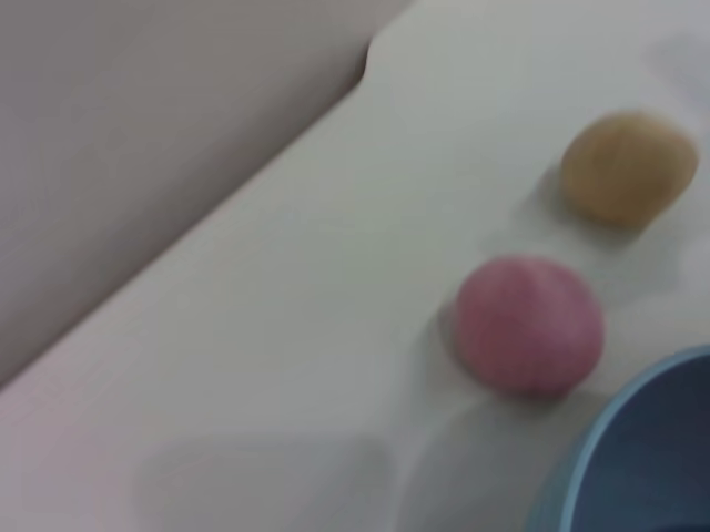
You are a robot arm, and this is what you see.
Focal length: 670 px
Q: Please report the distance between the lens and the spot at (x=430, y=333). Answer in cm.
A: Approximately 32.3cm
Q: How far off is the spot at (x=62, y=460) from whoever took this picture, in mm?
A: Approximately 296mm
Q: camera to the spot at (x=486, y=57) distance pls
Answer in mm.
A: Approximately 440mm
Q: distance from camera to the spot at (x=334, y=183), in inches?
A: Approximately 15.1in
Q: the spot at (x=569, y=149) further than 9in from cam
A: Yes
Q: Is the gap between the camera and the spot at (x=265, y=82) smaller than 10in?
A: No
